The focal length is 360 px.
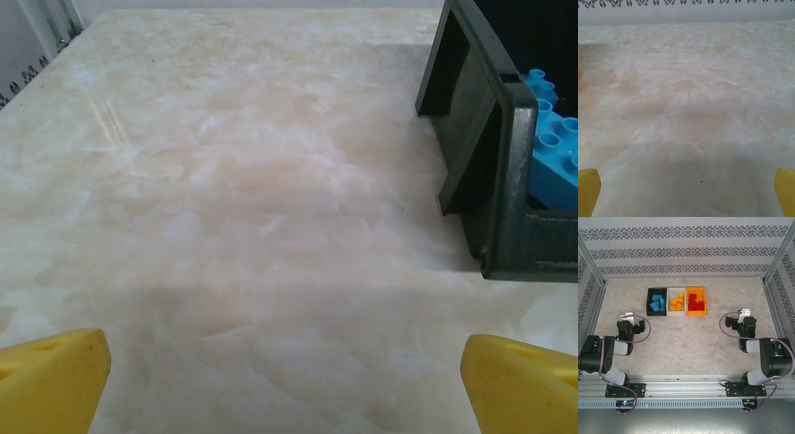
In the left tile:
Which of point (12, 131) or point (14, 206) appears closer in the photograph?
point (14, 206)

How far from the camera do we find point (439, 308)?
0.160 metres

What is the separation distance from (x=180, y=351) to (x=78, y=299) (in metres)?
0.061

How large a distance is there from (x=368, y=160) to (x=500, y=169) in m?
0.099

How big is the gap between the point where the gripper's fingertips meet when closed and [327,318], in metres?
0.069

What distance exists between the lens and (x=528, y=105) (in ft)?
0.414

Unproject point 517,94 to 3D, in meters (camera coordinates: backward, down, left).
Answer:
(-0.129, -0.046, -0.086)

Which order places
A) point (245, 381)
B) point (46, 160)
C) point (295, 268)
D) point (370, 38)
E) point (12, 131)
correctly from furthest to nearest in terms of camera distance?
point (370, 38), point (12, 131), point (46, 160), point (295, 268), point (245, 381)

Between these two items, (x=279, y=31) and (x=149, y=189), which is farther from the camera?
(x=279, y=31)

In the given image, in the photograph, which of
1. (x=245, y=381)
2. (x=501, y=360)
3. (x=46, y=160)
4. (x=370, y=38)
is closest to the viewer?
(x=501, y=360)

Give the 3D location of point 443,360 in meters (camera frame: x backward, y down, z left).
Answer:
(-0.145, 0.058, -0.066)

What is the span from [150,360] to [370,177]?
0.154 m

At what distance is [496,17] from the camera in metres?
0.219

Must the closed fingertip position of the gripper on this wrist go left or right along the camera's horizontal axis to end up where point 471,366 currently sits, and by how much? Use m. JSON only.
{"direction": "right", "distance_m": 0.048}

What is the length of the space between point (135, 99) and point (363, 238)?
0.709 ft

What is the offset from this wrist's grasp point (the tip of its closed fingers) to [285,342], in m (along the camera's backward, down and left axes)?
(-0.060, 0.018, 0.000)

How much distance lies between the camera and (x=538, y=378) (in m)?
0.068

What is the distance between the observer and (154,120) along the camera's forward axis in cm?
26.4

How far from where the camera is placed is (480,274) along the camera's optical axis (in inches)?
6.70

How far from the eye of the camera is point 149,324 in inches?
6.34

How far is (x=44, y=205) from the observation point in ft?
0.698

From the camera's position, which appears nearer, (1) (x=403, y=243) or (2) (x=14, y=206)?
(1) (x=403, y=243)

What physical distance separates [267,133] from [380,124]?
0.261ft

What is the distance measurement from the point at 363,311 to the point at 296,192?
0.081m

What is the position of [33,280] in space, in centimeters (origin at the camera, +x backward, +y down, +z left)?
(-17.9, 3.0, 12.7)

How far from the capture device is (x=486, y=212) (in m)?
0.162

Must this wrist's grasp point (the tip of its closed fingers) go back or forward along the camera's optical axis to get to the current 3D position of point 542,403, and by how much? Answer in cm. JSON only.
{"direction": "back", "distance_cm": 2.7}
